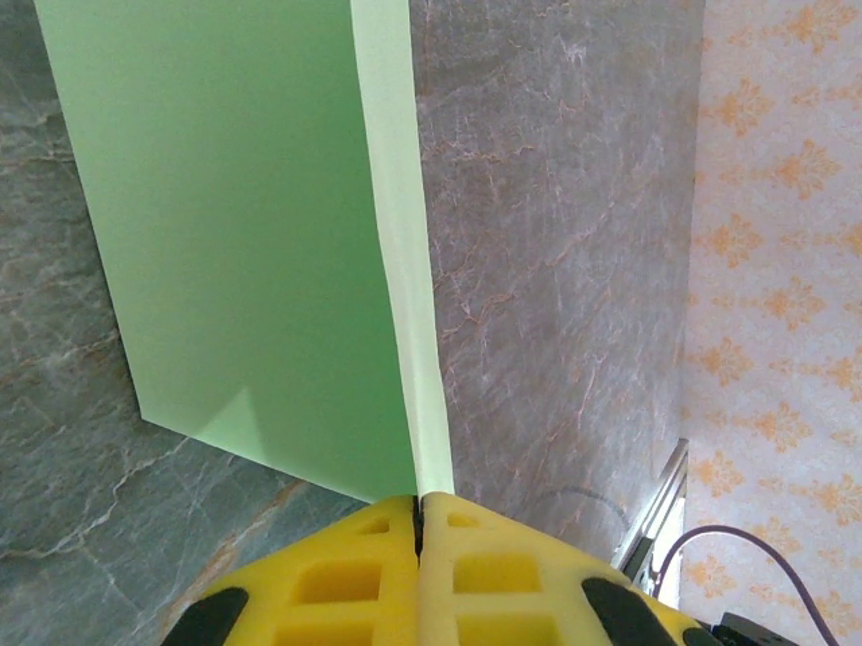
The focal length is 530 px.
### sideways offset the creased pale green paper sheet at pixel (217, 121) vs gripper
a: right by 3 cm
b: left by 3 cm
b

### How far forward along the tool axis does the creased pale green paper sheet at pixel (217, 121) sit relative to the gripper's fingertips?
1 cm

